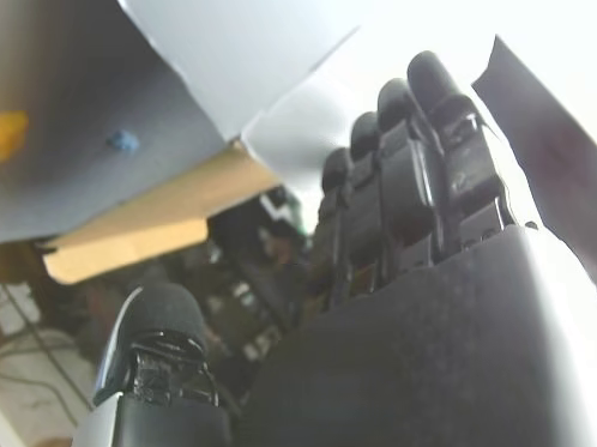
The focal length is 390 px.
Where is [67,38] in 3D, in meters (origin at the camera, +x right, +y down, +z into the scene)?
(-0.162, -0.131, 0.297)

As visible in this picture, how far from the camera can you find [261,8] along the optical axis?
17.6 centimetres

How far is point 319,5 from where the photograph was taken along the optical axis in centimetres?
16.9

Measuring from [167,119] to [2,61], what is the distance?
193 millimetres

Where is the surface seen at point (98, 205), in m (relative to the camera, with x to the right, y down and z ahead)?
(-0.254, -0.023, 0.539)

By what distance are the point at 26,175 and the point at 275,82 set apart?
331mm

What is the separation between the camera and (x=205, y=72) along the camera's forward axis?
186 millimetres

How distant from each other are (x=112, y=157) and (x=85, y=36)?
7.07 inches

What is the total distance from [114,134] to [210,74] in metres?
0.29

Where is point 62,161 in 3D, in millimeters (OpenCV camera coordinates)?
(-229, -61, 414)

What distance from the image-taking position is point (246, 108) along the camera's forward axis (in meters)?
0.18

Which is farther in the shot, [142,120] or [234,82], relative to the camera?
[142,120]

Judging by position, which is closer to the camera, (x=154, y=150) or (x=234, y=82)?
(x=234, y=82)

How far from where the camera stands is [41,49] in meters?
0.29

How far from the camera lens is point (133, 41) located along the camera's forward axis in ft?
1.10

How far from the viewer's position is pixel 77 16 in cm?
28.6

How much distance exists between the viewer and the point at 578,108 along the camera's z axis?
1.398 ft

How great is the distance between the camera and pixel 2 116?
31.9 centimetres

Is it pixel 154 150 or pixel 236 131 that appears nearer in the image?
pixel 236 131

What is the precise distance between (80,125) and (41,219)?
0.16 m

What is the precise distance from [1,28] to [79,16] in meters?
0.05
